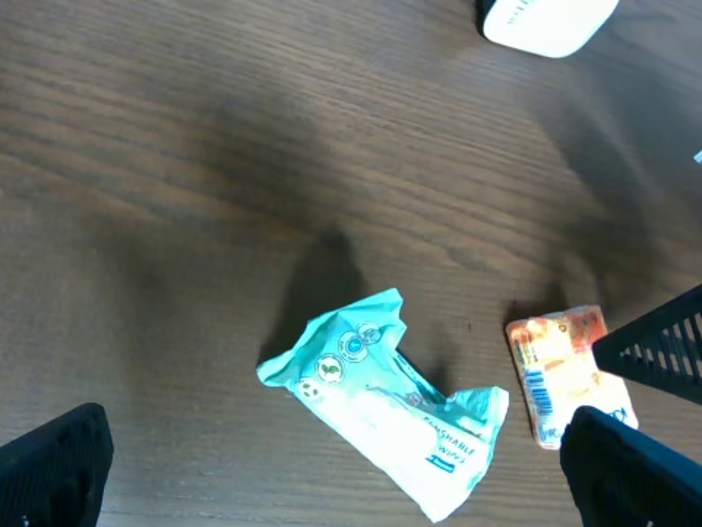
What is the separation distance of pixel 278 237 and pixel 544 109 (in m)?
0.235

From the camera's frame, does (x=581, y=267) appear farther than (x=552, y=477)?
Yes

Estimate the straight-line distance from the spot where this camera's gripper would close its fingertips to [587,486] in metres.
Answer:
0.049

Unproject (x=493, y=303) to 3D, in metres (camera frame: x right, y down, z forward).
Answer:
(0.088, 0.025, 0.297)

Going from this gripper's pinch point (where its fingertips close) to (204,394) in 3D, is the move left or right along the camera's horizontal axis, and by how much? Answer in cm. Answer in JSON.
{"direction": "left", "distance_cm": 6.7}

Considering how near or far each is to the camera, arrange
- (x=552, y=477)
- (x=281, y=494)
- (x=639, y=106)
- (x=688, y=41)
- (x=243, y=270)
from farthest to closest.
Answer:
(x=688, y=41) → (x=639, y=106) → (x=552, y=477) → (x=243, y=270) → (x=281, y=494)

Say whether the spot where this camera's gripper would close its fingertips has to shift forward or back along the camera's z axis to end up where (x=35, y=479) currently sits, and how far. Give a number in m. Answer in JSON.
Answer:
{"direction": "back", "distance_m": 0.021}

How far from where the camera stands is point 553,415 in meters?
0.270

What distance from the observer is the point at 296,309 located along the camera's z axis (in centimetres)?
25.4

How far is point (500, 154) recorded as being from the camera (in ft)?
1.096

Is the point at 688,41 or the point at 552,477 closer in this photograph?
the point at 552,477

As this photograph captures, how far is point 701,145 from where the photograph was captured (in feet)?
1.358

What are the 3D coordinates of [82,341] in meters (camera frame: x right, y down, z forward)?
(-0.124, 0.036, 0.215)

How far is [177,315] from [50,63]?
0.496 ft

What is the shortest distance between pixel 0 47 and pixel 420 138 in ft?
0.791

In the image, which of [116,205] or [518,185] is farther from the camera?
[518,185]

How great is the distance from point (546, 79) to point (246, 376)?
315mm

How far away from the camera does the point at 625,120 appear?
15.32 inches

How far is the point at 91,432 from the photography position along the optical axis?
9.3cm

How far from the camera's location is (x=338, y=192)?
0.282 m

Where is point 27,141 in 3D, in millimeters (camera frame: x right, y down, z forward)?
(-162, -61, 230)

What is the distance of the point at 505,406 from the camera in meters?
0.226

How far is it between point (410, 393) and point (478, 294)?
101 millimetres

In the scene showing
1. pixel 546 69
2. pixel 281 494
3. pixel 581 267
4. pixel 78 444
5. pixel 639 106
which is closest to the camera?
pixel 78 444

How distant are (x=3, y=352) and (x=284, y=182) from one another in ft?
0.523

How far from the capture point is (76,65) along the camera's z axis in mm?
249

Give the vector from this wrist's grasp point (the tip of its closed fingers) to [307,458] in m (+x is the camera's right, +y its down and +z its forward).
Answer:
(-0.017, 0.063, 0.140)
